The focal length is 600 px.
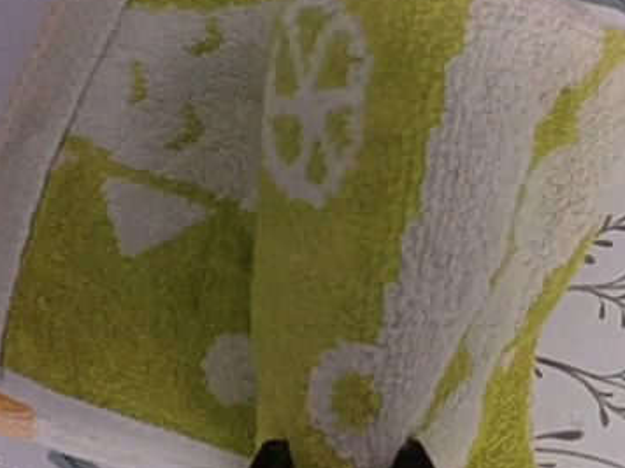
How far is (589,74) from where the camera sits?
0.274 feet

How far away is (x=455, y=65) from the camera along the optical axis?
0.077 meters

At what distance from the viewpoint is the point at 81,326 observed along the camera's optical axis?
0.403ft

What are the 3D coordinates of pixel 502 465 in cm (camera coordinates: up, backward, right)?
(-5.1, -11.8, 4.0)

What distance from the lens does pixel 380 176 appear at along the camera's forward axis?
81mm

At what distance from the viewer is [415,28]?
0.077 metres

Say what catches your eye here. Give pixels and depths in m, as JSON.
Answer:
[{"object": "yellow-green towel", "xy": [313, 225], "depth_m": 0.088}]

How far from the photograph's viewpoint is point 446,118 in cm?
7.8

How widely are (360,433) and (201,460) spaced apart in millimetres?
62

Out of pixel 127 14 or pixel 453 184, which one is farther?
pixel 127 14

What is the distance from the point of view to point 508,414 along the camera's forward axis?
11.9 centimetres

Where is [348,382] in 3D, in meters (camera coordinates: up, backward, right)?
(-0.021, -0.081, 0.005)

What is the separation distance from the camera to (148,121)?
123mm

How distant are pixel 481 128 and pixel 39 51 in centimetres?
10.1

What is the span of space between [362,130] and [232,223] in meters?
0.050
